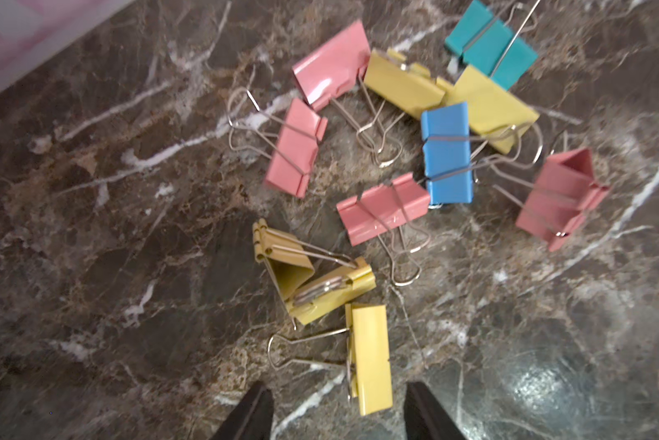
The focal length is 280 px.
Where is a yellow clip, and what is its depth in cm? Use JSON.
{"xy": [401, 82], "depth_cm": 16.1}
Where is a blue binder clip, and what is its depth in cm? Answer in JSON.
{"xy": [445, 122], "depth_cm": 15.4}
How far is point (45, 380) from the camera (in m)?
0.170
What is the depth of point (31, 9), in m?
0.184
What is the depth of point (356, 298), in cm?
16.9
